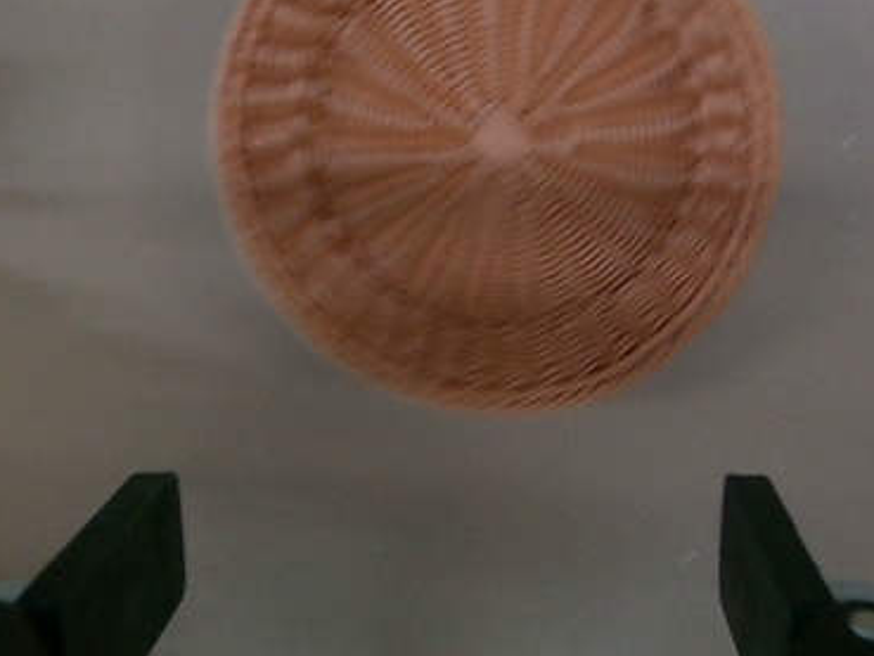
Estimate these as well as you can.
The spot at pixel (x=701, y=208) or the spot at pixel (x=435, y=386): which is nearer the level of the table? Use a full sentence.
The one that's lower is the spot at pixel (x=701, y=208).
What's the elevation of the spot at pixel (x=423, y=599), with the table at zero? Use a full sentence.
The spot at pixel (x=423, y=599) is 0.0 centimetres above the table.
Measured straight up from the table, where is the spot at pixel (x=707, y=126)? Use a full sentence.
The spot at pixel (x=707, y=126) is 3.0 centimetres above the table.
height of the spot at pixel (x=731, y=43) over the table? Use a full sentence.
Measured up from the table, the spot at pixel (x=731, y=43) is at 5.3 centimetres.
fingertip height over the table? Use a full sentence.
The fingertips are 37.4 centimetres off the table.
